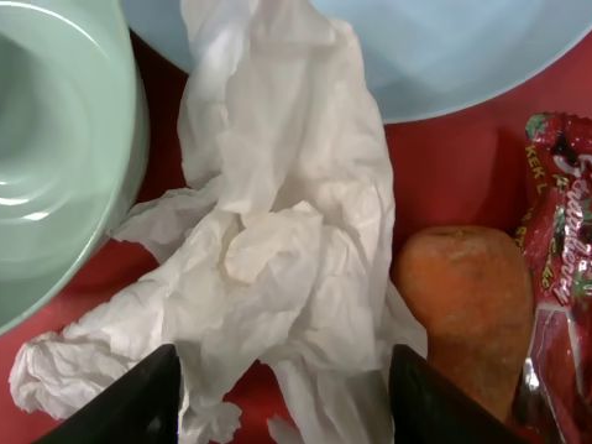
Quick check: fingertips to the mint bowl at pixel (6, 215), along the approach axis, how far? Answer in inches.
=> 1.9 inches.
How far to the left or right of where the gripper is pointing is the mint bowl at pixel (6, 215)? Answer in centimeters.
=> 9.2 centimeters left.
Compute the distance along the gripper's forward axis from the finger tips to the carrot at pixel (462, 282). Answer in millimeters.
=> 14 millimeters.
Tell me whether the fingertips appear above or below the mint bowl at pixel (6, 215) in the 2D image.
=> Below.
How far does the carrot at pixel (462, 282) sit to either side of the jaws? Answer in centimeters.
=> 4.5 centimeters right.
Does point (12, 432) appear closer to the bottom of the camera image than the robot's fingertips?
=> Yes.
